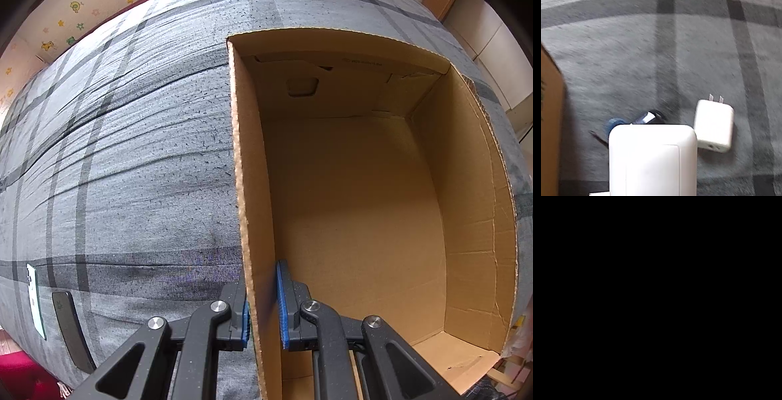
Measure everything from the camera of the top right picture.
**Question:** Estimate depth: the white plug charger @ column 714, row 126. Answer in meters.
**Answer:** roughly 0.231m

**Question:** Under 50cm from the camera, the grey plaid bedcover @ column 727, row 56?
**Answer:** yes

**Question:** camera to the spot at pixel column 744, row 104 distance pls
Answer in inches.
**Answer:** roughly 10.3in

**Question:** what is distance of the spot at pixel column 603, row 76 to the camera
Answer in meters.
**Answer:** roughly 0.276m

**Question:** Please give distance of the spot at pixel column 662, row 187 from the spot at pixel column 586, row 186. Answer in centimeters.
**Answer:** roughly 16.5cm

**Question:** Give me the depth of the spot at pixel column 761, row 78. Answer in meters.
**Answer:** roughly 0.279m

